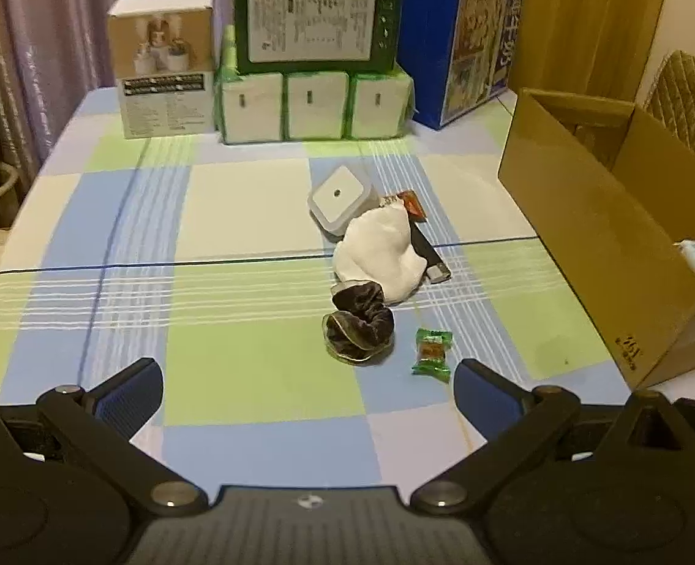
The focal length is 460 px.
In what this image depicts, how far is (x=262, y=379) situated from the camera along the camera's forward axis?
1.124 ft

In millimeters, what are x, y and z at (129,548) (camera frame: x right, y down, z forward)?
(-28, 36, 48)

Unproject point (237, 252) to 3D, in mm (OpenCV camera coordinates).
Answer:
(-107, -29, 437)

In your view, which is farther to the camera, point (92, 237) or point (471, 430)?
point (92, 237)

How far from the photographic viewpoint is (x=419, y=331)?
377mm

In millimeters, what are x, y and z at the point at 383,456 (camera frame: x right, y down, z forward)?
(27, 122, 306)

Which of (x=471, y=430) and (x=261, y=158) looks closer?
(x=471, y=430)

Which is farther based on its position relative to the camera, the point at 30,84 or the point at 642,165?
the point at 30,84

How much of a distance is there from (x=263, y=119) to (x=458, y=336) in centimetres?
36.6

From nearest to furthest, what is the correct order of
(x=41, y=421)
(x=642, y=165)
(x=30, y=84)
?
(x=41, y=421) → (x=642, y=165) → (x=30, y=84)

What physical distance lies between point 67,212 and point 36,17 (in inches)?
48.55

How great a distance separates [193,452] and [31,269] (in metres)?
0.268

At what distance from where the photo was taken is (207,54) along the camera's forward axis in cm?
50.4

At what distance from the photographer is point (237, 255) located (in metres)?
0.434

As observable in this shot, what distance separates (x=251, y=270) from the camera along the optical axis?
424mm

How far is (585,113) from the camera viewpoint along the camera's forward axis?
514mm

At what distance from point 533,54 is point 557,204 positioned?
1.805ft

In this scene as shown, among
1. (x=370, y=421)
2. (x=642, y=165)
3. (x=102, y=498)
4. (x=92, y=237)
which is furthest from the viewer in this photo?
(x=642, y=165)

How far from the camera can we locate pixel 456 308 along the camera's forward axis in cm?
41.4

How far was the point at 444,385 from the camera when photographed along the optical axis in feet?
1.163

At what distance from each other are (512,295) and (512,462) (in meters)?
0.385

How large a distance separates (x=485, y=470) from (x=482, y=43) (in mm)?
705

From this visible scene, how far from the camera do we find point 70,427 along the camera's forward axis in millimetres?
74
